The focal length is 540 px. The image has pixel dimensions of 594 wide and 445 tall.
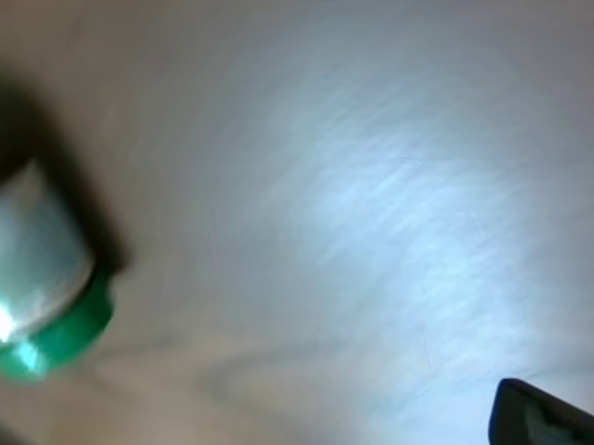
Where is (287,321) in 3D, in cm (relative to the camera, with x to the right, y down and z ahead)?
(-0.5, 4.7, 25.8)

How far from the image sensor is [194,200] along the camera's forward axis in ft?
0.755

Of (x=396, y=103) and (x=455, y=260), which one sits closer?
(x=396, y=103)

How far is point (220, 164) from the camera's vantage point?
0.217 metres

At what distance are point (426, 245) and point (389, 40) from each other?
0.261ft

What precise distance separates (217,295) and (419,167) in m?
0.115

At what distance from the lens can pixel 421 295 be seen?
0.231 meters

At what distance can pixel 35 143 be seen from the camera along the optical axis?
0.231 m

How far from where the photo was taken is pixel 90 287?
23.4cm

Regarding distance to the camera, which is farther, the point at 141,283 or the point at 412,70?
the point at 141,283

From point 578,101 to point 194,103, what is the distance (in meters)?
0.125

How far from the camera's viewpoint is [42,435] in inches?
15.57

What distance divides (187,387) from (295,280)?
0.383 ft

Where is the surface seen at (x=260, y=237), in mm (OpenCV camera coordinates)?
(-16, 7, 233)

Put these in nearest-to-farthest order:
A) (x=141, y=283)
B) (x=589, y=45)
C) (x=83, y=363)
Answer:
(x=589, y=45) < (x=141, y=283) < (x=83, y=363)

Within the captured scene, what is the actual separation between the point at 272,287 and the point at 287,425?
0.104 meters

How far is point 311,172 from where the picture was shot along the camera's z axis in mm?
210

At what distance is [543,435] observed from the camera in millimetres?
85

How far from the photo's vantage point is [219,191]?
22.4 cm

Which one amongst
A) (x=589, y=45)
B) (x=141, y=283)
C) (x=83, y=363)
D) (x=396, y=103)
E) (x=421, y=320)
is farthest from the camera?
(x=83, y=363)

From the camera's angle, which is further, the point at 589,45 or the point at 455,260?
the point at 455,260

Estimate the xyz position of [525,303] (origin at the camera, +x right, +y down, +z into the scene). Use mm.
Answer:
(86, 31, 222)

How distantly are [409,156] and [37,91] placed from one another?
153 millimetres
